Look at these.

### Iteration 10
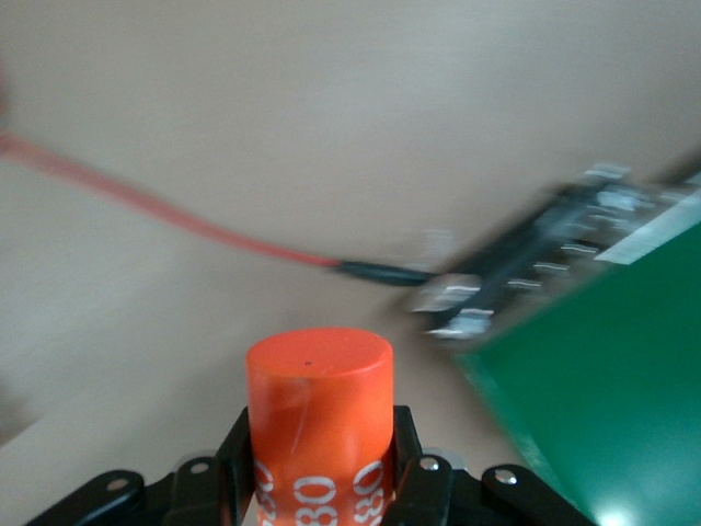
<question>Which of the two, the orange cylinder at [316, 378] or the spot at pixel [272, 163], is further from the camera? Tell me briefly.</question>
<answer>It's the spot at pixel [272, 163].</answer>
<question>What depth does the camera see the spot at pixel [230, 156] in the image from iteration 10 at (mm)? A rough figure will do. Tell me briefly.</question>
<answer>Roughly 233 millimeters.</answer>
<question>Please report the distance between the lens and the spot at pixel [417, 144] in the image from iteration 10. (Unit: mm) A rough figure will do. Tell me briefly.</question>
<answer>236 millimeters or so.</answer>

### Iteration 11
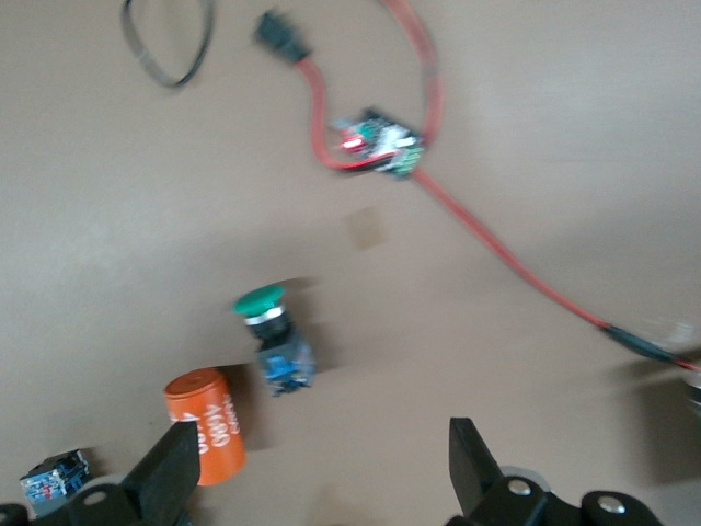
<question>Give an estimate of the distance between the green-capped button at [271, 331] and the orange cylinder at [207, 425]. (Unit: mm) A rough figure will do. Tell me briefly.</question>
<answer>Close to 90 millimeters.</answer>
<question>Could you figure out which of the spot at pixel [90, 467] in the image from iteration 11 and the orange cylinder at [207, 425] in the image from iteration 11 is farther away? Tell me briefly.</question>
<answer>The spot at pixel [90, 467] in the image from iteration 11 is the more distant one.</answer>

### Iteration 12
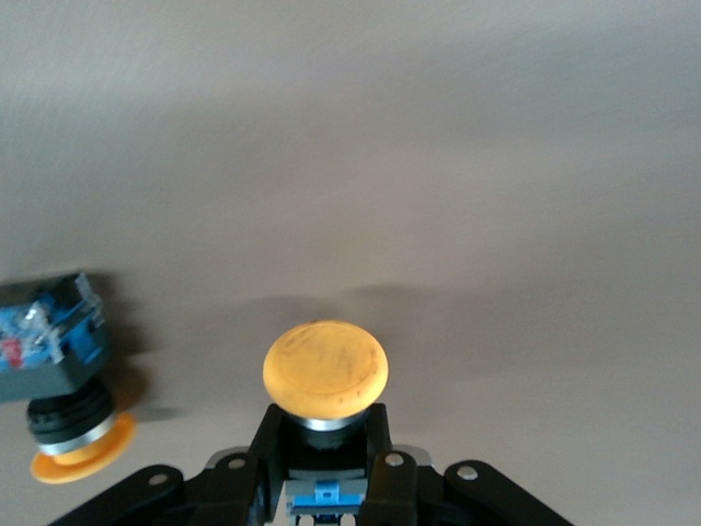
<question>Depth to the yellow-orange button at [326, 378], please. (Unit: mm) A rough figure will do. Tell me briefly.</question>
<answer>It's roughly 133 millimeters from the lens.</answer>
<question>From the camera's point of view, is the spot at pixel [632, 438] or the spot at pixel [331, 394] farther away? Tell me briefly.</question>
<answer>The spot at pixel [632, 438] is farther.</answer>
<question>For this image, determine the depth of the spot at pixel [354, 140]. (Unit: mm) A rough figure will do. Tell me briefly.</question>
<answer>It's about 153 millimeters away.</answer>
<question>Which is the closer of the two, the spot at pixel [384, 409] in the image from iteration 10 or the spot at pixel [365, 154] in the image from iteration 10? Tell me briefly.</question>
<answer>That would be the spot at pixel [384, 409] in the image from iteration 10.</answer>
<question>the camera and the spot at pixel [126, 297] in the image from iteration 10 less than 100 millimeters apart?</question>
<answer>no</answer>
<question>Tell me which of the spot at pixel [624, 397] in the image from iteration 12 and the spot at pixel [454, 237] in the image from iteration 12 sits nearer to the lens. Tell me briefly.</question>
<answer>The nearer one is the spot at pixel [454, 237] in the image from iteration 12.</answer>
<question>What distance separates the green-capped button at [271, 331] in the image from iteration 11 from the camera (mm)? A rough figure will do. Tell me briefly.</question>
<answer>I'd estimate 310 millimeters.</answer>
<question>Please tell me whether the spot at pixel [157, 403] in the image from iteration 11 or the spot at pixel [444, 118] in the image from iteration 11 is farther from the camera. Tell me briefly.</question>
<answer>The farther one is the spot at pixel [157, 403] in the image from iteration 11.</answer>
